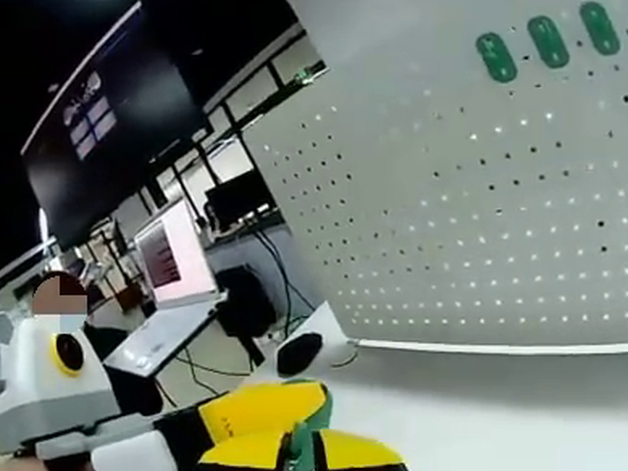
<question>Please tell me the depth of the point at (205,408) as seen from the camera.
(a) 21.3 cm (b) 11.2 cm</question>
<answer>(b)</answer>
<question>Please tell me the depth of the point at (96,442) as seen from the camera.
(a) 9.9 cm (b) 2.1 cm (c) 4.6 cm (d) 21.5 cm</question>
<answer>(a)</answer>
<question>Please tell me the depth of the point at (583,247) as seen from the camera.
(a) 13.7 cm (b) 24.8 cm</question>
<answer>(b)</answer>
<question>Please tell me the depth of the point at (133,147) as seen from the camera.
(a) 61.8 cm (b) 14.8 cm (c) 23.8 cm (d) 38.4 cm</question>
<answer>(a)</answer>
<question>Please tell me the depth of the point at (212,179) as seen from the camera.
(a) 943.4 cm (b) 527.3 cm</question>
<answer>(b)</answer>
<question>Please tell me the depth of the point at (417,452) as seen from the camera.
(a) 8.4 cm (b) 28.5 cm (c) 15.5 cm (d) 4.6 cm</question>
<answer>(b)</answer>
